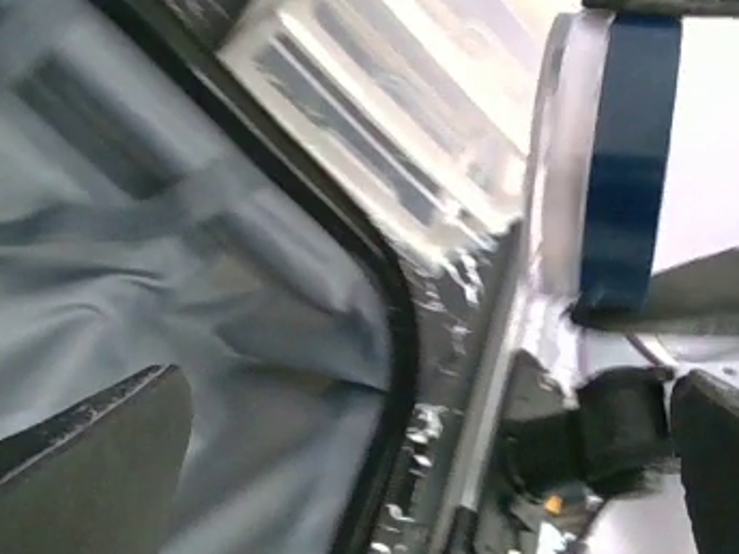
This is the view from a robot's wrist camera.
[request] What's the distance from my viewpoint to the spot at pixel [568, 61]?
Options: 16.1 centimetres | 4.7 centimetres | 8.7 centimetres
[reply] 16.1 centimetres
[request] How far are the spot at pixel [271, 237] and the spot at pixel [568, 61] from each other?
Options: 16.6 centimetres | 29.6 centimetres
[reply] 29.6 centimetres
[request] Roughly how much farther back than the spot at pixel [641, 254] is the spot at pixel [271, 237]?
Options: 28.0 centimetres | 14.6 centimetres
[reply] 28.0 centimetres
